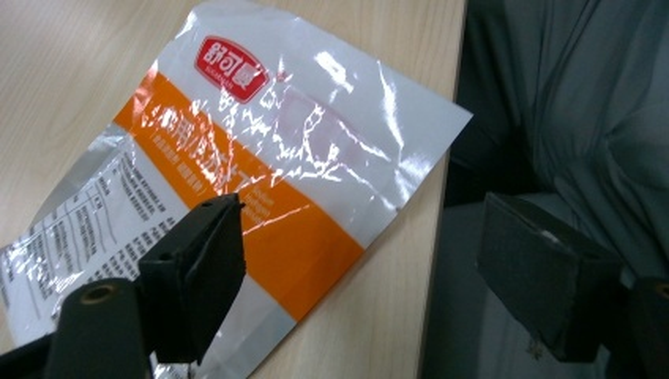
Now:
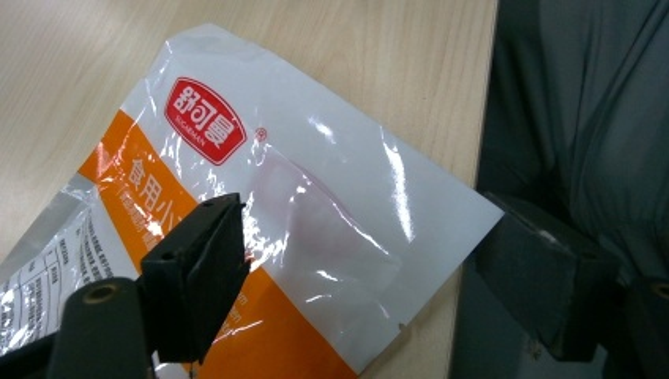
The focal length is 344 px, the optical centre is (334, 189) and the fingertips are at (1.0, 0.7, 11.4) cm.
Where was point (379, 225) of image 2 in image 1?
[379, 138]
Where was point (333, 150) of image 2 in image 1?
[341, 84]
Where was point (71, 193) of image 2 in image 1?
[107, 140]
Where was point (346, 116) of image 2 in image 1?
[351, 56]
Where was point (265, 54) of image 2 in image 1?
[282, 14]
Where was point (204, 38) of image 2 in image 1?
[226, 6]
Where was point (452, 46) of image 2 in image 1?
[432, 13]
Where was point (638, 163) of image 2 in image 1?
[581, 112]
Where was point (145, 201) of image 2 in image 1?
[177, 140]
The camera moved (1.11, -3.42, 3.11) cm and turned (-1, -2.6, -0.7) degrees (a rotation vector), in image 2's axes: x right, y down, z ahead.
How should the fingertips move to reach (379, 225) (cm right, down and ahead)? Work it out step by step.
Same point in image 1: (379, 138)
Lens distortion: small
Corrected for the turn = (379, 138) rotated by (1, 2.6, 0.7) degrees = (396, 132)
Shift in y = 132 - 225 = -93 px
Pixels from centre = 132 - 189 = -57 px
Depth = (focal length · move down - pixels from centre · move ahead) / shift = (344 · (-3.42) - (-57) · 3.11) / (-93) = (-1176.48 - (-177.27)) / (-93) = -999.21 / (-93) = 10.7 cm
Right of the camera = (x - centre x) · depth / focal length = (379 - 334) · 10.7 / 344 = 1.4 cm
Down from the camera = (y - centre y) · depth / focal length = (225 - 189) · 10.7 / 344 = 1.1 cm
Offset = (right, down, depth) - fingertips = (1.4, 1.1, 10.7) - (1.0, 0.7, 11.4) = (0.4, 0.4, -0.7) cm
Would the fingertips close on that exact spot? yes
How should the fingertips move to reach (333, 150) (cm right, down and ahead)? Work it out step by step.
Same point in image 1: (341, 84)
Lens distortion: small
Corrected for the turn = (341, 84) rotated by (1, 2.6, 0.7) degrees = (358, 77)
Shift in y = 77 - 150 = -73 px
Pixels from centre = 77 - 189 = -112 px
Depth = (focal length · move down - pixels from centre · move ahead) / shift = (344 · (-3.42) - (-112) · 3.11) / (-73) = (-1176.48 - (-348.32)) / (-73) = -828.16 / (-73) = 11.3 cm
Right of the camera = (x - centre x) · depth / focal length = (333 - 334) · 11.3 / 344 = 0.0 cm
Down from the camera = (y - centre y) · depth / focal length = (150 - 189) · 11.3 / 344 = -1.3 cm
Offset = (right, down, depth) - fingertips = (0.0, -1.3, 11.3) - (1.0, 0.7, 11.4) = (-1.0, -2.0, -0.1) cm
Would the fingertips close on that exact spot? no
